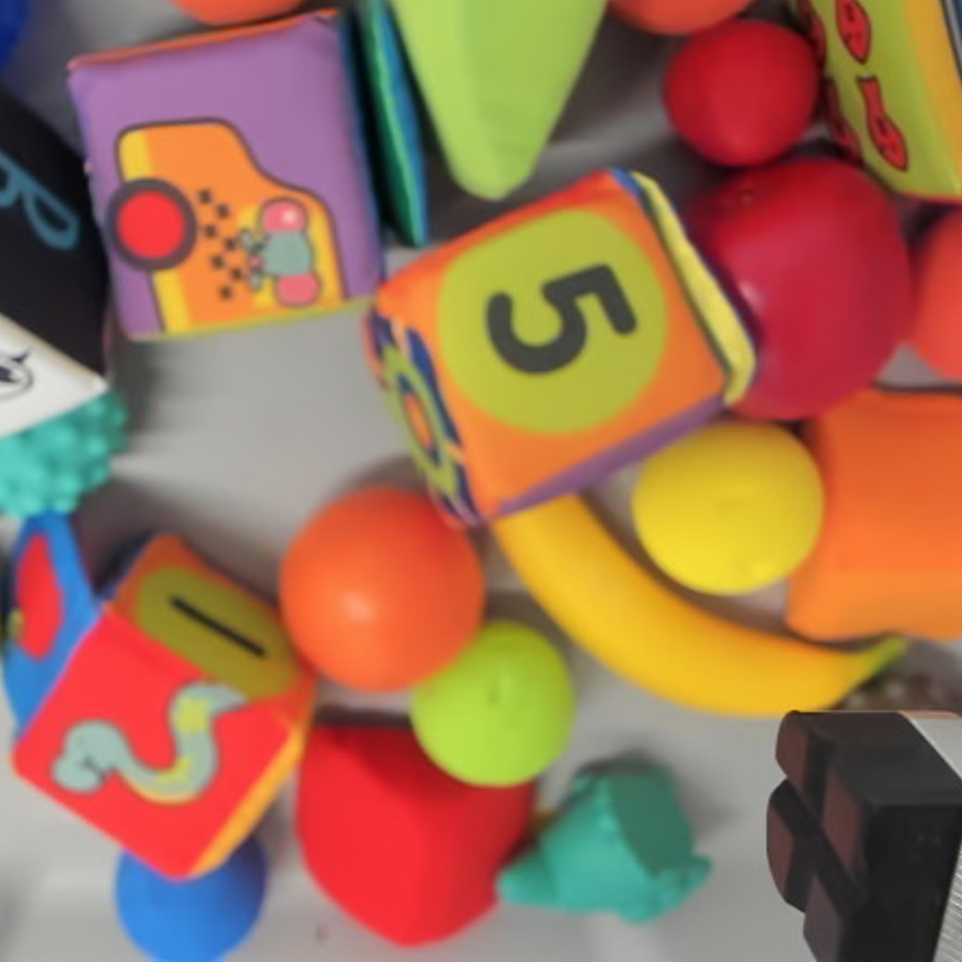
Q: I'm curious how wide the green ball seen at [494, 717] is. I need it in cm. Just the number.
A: 5.9
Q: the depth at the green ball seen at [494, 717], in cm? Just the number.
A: 38.8
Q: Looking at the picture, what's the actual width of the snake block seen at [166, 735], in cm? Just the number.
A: 8.2
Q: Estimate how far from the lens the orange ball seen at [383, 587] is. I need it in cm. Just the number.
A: 36.0
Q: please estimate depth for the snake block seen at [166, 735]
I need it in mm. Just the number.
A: 365
